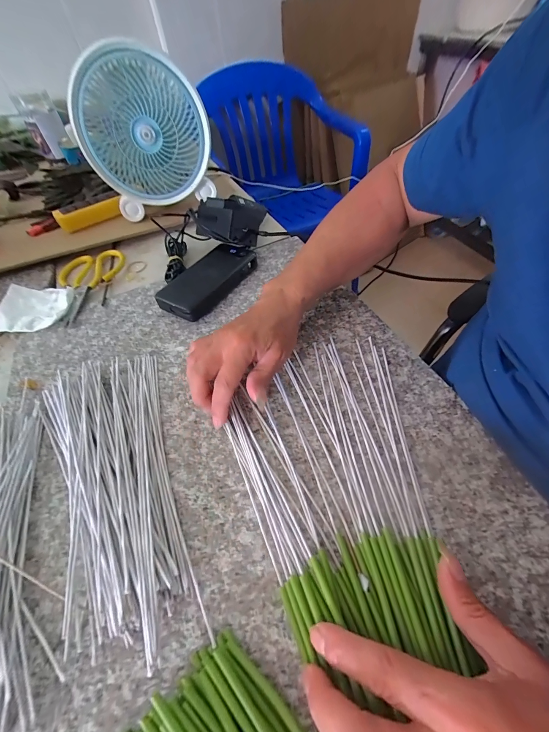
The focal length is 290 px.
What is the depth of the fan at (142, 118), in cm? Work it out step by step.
Edges: (109, 38), (164, 206)
Real size ~ 31.2 cm
Apparent size = sqrt((164 - 109)**2 + (206 - 38)**2) = 177 px
Distance from the camera = focal length * real size / apparent size = 290 * 31.2 / 177 = 51.1 cm
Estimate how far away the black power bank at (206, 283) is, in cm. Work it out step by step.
Edges: (170, 313), (250, 249)
Real size ~ 15.0 cm
Apparent size = sqrt((250 - 170)**2 + (313 - 249)**2) = 102 px
Distance from the camera = focal length * real size / apparent size = 290 * 15.0 / 102 = 42.6 cm
